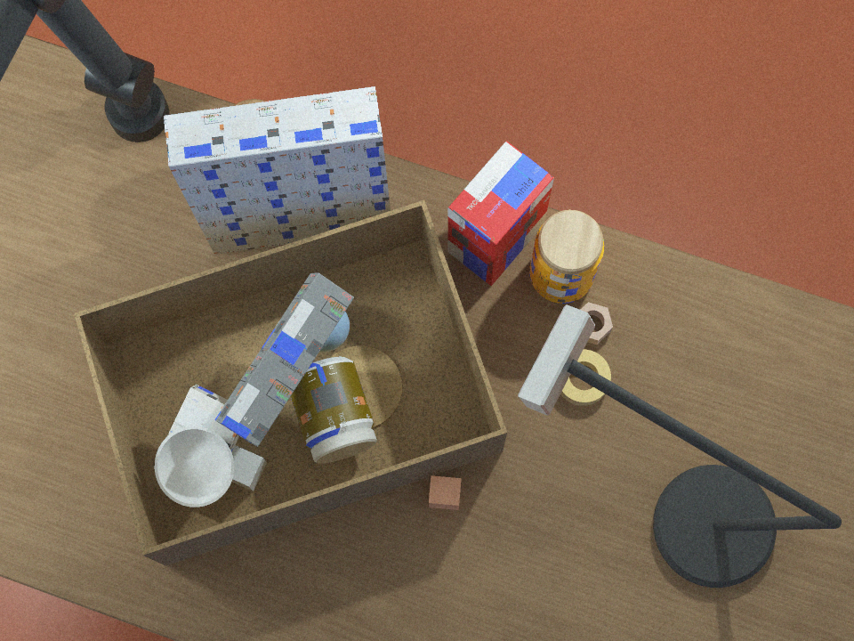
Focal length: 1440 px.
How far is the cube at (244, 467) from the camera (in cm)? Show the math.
Real span ≈ 3.6 cm
Edges: (237, 484), (251, 452)
Span in the image = √((251 - 237)² + (484 - 452)²) = 35 px
Depth = focal length · real span / span in the image = 1440 · 3.6 / 35 = 148.1 cm
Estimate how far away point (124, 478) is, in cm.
143.8
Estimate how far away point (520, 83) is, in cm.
243.7
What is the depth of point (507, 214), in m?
1.468
